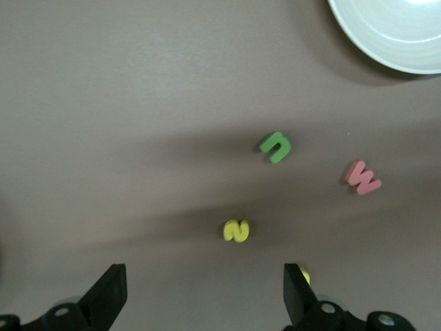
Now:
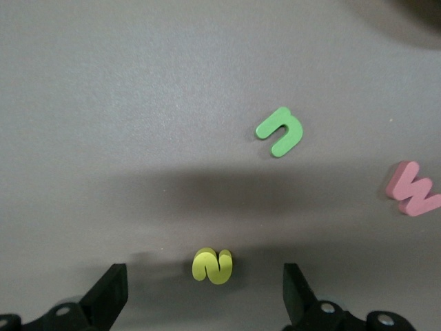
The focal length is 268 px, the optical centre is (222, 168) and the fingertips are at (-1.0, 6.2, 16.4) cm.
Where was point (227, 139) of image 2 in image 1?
[241, 151]
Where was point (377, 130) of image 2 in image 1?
[339, 141]
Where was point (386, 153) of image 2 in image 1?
[344, 155]
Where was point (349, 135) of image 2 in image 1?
[320, 145]
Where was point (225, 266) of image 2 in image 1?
[245, 231]
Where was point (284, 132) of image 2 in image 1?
[279, 147]
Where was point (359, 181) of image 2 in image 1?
[327, 174]
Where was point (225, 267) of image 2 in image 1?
[244, 231]
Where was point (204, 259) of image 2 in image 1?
[231, 227]
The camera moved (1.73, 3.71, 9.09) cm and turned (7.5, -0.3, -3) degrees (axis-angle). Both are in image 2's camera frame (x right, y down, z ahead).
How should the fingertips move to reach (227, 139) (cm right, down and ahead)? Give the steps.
Same point in image 1: (241, 151)
Lens distortion: small
Without the rotation = (241, 151) rotated by (-7.5, 0.3, 3) degrees = (242, 187)
Disparity in y = 187 - 139 = 48 px
Pixels from centre = 187 - 168 = 19 px
Depth = (focal length * move down - pixels from centre * move ahead) / disparity = (268 * 3.71 - 19 * 9.09) / 48 = (994.28 - 172.71) / 48 = 821.57 / 48 = 17.1 cm
Right of the camera = (x - centre x) * depth / focal length = (227 - 222) * 17.1 / 268 = 0.3 cm
Down from the camera = (y - centre y) * depth / focal length = (139 - 168) * 17.1 / 268 = -1.9 cm
Offset = (right, down, depth) - fingertips = (0.3, -1.9, 17.1) - (-1.0, 6.2, 16.4) = (1.3, -8.1, 0.7) cm
Between the fingers? no
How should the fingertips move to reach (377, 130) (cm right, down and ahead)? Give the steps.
Same point in image 1: (339, 141)
Lens distortion: small
Without the rotation = (339, 141) rotated by (-7.5, 0.3, 3) degrees = (341, 182)
Disparity in y = 182 - 130 = 52 px
Pixels from centre = 182 - 168 = 14 px
Depth = (focal length * move down - pixels from centre * move ahead) / disparity = (268 * 3.71 - 14 * 9.09) / 52 = (994.28 - 127.26) / 52 = 867.02 / 52 = 16.7 cm
Right of the camera = (x - centre x) * depth / focal length = (377 - 222) * 16.7 / 268 = 9.7 cm
Down from the camera = (y - centre y) * depth / focal length = (130 - 168) * 16.7 / 268 = -2.4 cm
Offset = (right, down, depth) - fingertips = (9.7, -2.4, 16.7) - (-1.0, 6.2, 16.4) = (10.7, -8.6, 0.3) cm
Between the fingers? no
